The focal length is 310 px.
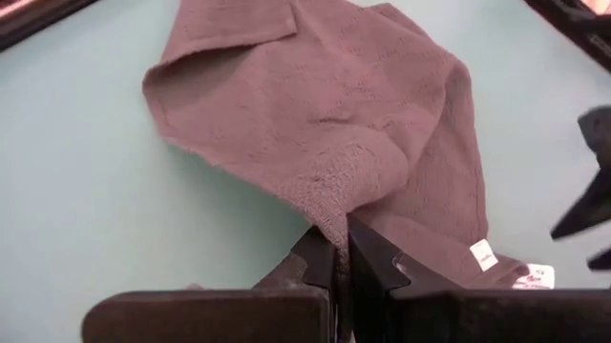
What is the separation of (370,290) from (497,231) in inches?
16.00

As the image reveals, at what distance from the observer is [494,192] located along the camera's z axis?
0.414m

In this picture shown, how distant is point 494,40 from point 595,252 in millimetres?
350

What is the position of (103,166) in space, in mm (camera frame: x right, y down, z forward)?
(-208, -9, 311)

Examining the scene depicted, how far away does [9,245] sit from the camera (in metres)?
0.276

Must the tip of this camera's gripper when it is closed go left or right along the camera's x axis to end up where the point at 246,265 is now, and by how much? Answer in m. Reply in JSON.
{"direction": "left", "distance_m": 0.073}

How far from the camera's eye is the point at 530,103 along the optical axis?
47.9 cm

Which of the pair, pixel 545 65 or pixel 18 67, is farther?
pixel 545 65

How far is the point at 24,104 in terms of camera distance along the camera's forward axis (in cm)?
31.1

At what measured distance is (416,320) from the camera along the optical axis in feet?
0.151

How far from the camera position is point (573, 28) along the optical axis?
1.797 ft

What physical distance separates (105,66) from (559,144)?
631 mm

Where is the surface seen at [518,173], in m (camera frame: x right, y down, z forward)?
(0.298, -0.001, 0.434)

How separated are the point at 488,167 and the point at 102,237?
470 mm

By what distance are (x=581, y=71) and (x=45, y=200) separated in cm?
78.8

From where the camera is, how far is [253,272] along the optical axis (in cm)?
31.4

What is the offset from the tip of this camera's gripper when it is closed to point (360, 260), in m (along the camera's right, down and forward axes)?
(0.003, 0.002, -0.035)

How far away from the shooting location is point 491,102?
1.504ft

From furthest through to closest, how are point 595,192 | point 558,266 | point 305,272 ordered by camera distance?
point 558,266 > point 595,192 > point 305,272

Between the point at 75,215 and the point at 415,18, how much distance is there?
1.671 ft

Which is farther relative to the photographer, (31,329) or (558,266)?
(558,266)

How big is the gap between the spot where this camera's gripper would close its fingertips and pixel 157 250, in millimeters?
253

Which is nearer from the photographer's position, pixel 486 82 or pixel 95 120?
pixel 95 120

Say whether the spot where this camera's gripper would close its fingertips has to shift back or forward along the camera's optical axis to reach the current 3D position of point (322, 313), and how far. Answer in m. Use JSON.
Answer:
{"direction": "back", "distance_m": 0.073}

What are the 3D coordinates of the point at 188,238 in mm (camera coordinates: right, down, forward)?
(-120, 64, 309)

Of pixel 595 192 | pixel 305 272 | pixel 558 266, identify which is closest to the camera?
pixel 305 272

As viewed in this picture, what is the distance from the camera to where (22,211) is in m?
0.285
